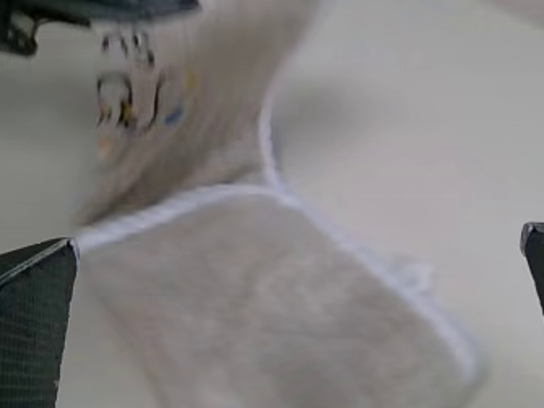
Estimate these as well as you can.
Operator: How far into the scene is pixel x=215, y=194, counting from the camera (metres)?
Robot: around 0.336 m
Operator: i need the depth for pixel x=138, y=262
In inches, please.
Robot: around 11.9 in
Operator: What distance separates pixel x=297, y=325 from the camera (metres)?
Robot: around 0.280 m
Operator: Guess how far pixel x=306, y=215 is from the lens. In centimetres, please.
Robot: around 33.1 cm
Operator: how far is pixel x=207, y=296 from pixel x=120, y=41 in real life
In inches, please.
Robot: around 4.8 in
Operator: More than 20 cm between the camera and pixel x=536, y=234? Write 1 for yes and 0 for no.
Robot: 0
